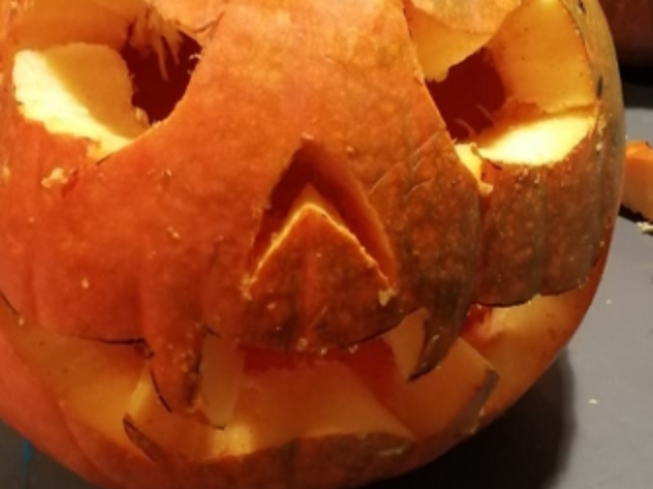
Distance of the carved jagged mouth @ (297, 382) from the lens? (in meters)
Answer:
approx. 0.645m
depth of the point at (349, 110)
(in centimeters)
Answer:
approx. 61.8cm
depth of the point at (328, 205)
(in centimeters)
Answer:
approx. 62.5cm
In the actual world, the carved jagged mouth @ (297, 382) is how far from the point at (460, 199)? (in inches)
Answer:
approx. 3.8in
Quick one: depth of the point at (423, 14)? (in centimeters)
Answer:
approx. 63.9cm
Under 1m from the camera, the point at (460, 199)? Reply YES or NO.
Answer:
YES
